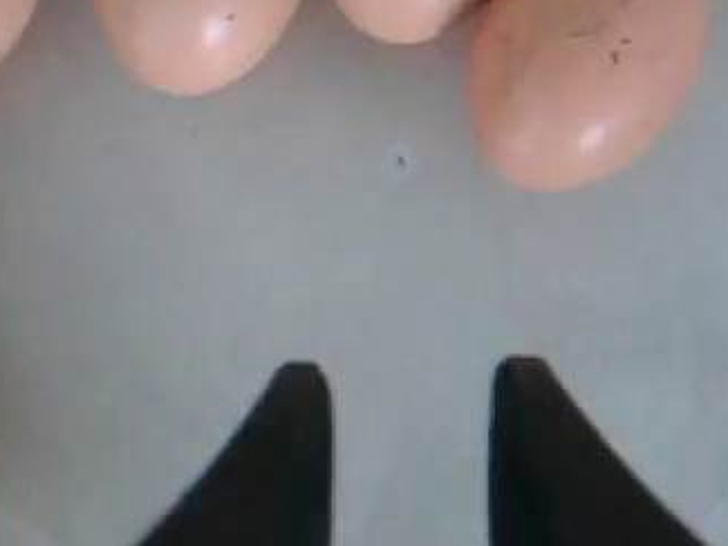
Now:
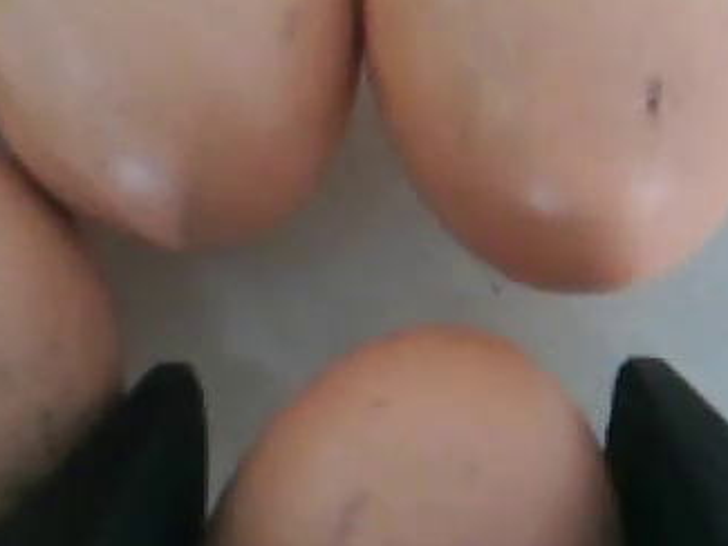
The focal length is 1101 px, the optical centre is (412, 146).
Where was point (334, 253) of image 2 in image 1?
out of view
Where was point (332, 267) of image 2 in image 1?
out of view
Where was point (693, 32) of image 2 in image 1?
out of view
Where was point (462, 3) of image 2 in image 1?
out of view
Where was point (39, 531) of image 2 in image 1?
on the gripper
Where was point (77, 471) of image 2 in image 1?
on the gripper
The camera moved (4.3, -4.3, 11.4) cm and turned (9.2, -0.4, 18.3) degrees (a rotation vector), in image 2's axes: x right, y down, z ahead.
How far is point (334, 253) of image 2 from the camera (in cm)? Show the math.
Same point in image 1: out of view, so can't triangulate
Estimated depth ≈ 14.3 cm
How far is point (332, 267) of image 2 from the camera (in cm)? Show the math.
Same point in image 1: out of view, so can't triangulate
Estimated depth ≈ 14.3 cm
